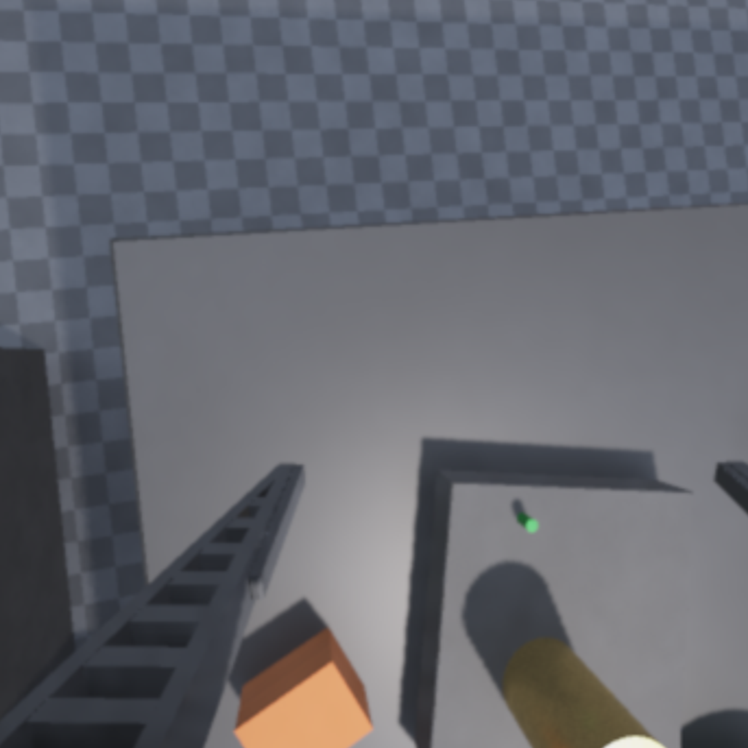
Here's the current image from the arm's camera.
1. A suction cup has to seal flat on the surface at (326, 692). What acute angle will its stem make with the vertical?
0 deg
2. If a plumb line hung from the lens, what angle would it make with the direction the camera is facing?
8 deg
